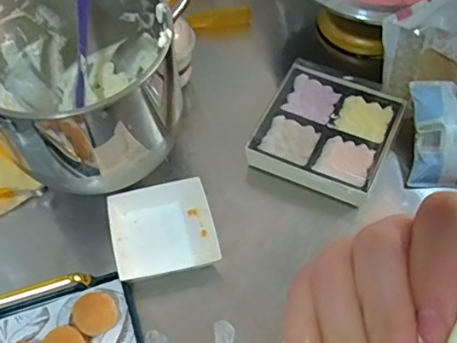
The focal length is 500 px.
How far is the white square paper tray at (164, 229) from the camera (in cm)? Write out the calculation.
Edge pixels: (111, 242), (213, 221)
True span: about 13.5 cm
Span in the image = sqrt((213 - 111)^2 + (242 - 221)^2) = 104 px
Distance = focal length * true span / span in the image = 500 * 13.5 / 104 = 64.9 cm
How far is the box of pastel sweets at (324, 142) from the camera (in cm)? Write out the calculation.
Edge pixels: (265, 111), (384, 158)
True span: about 18.1 cm
Span in the image = sqrt((384 - 265)^2 + (158 - 111)^2) = 128 px
Distance = focal length * true span / span in the image = 500 * 18.1 / 128 = 70.7 cm
